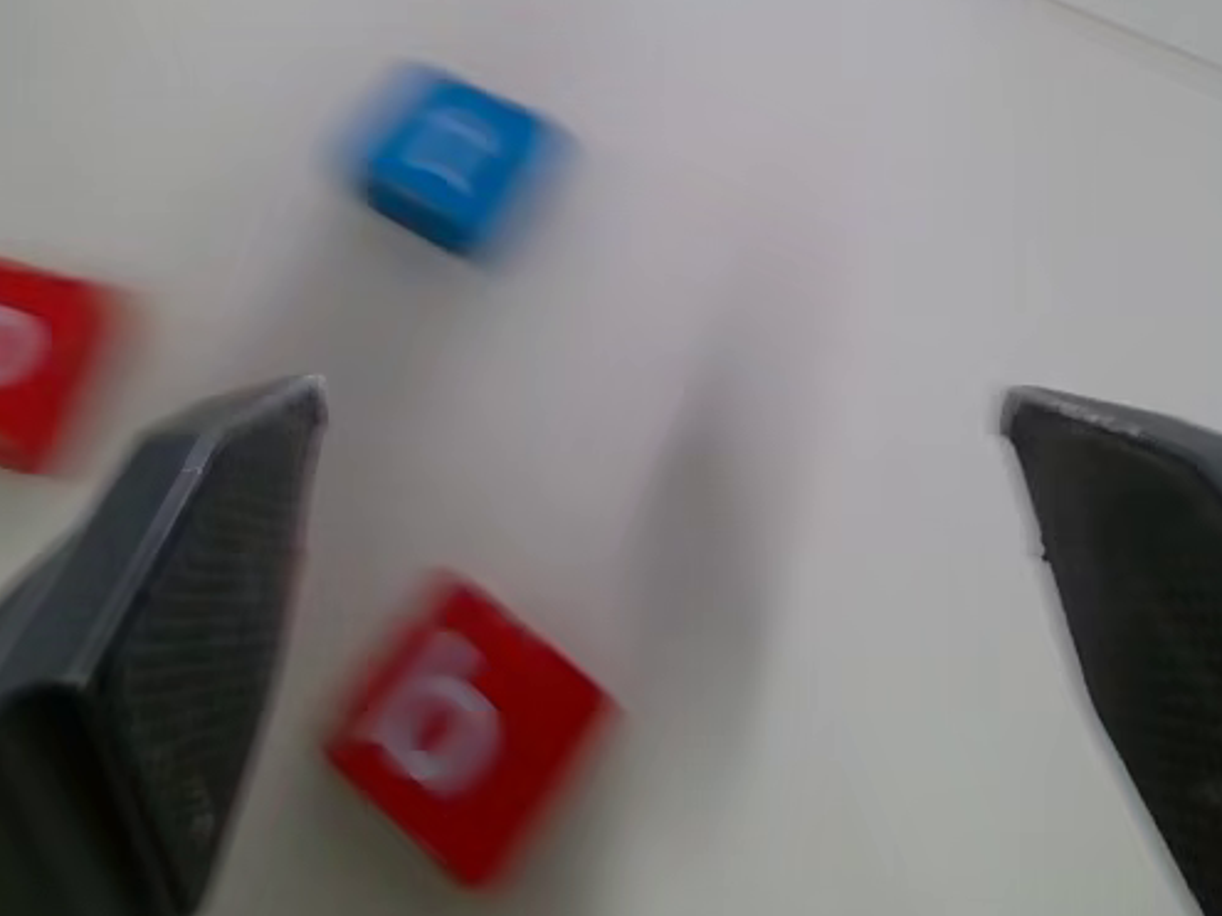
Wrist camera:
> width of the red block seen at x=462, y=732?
2.9 cm
